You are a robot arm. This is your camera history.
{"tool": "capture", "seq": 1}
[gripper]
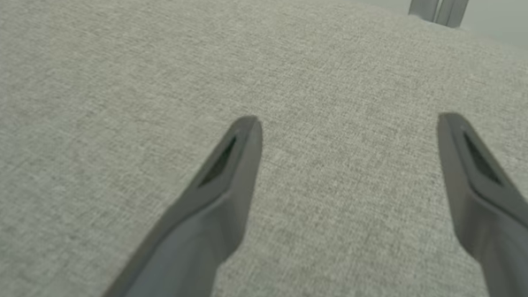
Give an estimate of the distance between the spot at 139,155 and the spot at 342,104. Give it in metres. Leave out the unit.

0.085

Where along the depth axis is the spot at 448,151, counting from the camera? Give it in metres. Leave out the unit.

0.093

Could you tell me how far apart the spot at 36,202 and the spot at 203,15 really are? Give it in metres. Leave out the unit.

0.139

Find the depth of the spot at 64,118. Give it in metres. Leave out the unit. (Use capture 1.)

0.179

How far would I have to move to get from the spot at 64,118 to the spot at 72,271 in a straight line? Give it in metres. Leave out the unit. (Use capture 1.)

0.068

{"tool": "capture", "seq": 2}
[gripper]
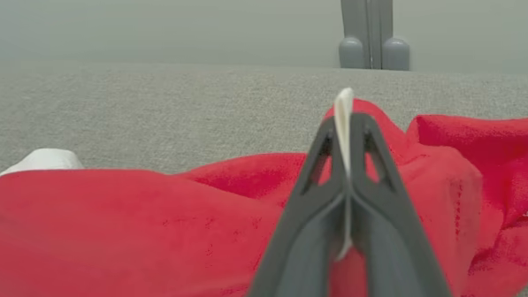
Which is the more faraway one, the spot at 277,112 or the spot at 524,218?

spot at 277,112

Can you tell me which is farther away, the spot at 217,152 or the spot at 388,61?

spot at 388,61

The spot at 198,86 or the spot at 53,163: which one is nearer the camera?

spot at 53,163

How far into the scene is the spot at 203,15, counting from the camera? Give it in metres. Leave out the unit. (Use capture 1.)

0.249

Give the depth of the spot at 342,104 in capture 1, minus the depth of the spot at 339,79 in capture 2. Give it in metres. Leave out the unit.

-0.156

